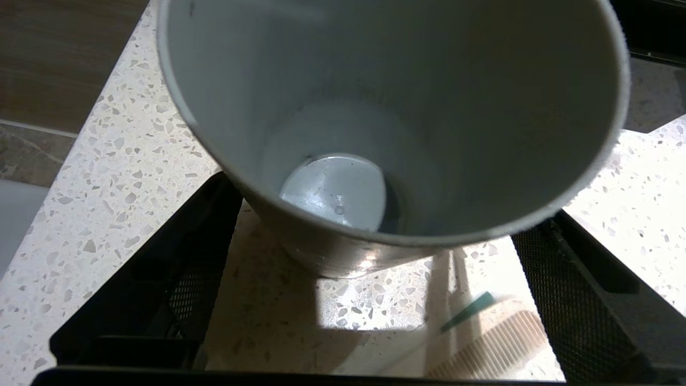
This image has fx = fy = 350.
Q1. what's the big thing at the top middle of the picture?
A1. it's a light grey or white cup, seen from above at an angle.

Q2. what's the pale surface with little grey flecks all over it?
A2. a speckled stone-look countertop

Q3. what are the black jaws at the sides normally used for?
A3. they're normally used for gripping and picking up objects.

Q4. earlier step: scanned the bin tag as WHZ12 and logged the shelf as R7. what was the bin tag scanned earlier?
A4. the bin tag was WHZ12.

Q5. Could you check if pixel (x=374, y=355) is closer to the camera than 30 centimetres?
A5. yes

Q6. What depth does the camera see the point near (x=499, y=346) at?
A6. 14.7 centimetres

